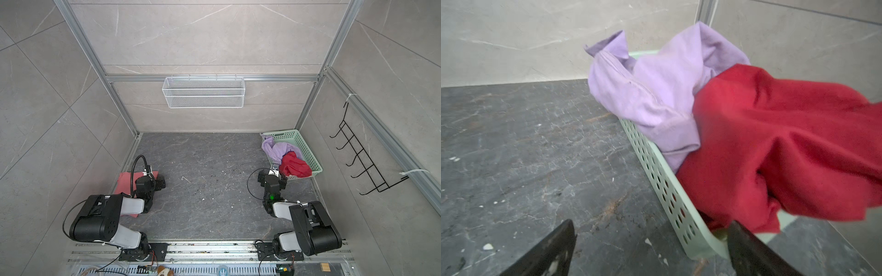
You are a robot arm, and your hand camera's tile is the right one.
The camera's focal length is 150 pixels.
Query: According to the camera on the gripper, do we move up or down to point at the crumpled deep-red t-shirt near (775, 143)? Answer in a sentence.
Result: To face the crumpled deep-red t-shirt near (775, 143) head-on, the arm should shift in its camera frame up.
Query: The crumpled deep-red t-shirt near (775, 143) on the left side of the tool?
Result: no
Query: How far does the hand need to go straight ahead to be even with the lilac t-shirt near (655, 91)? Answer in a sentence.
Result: Along the gripper's pointing direction, the lilac t-shirt near (655, 91) lies ahead of the fingertips by 9.5cm.
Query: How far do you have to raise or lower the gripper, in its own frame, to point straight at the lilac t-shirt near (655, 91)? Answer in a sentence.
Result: To line the gripper up with the lilac t-shirt near (655, 91) in its own frame, it must move 5.7cm up.
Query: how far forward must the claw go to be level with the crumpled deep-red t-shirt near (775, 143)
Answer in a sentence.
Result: Along the tool axis, the crumpled deep-red t-shirt near (775, 143) sits beyond the tool tip by 0.9cm.
